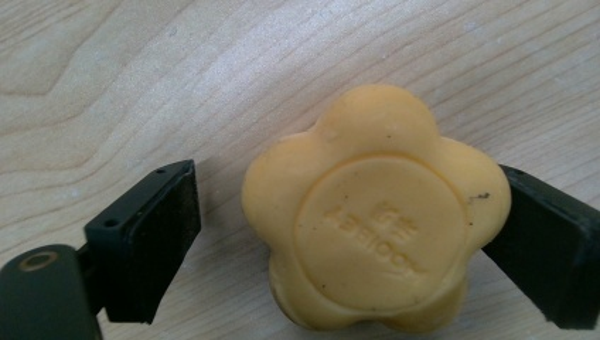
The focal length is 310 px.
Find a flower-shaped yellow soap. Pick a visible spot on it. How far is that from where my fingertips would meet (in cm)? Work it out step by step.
Where the fingertips would meet: at (326, 190), depth ≈ 11.4 cm
Flower-shaped yellow soap: at (375, 200), depth ≈ 6.2 cm
Forward = object depth - fingertip depth = 6.2 - 11.4 = -5.2 cm
Right of the fingertips ≈ 0.6 cm
Down from the fingertips ≈ -0.1 cm
Straight-line distance = sqrt(forward^2 + right^2 + down^2) = sqrt((-5.2)^2 + 0.6^2 + (-0.1)^2) = 5.2 cm
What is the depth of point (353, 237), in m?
0.063
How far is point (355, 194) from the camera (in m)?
0.062
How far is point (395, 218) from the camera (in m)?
0.062
